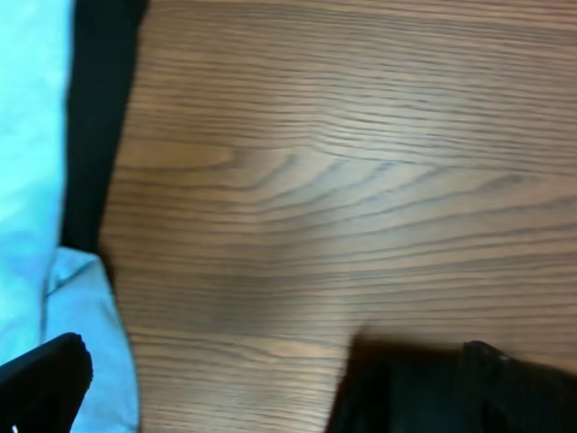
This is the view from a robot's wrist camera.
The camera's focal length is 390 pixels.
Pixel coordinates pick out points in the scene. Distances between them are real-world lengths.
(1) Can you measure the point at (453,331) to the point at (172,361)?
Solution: 18.9 cm
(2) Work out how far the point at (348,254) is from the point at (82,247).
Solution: 16.8 cm
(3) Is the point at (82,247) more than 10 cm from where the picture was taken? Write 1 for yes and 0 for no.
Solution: 1
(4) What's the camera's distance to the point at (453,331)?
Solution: 26.4 cm
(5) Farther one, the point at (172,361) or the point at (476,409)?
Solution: the point at (172,361)
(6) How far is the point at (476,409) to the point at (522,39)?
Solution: 24.3 cm
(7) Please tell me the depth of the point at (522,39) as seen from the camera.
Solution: 24.7 cm
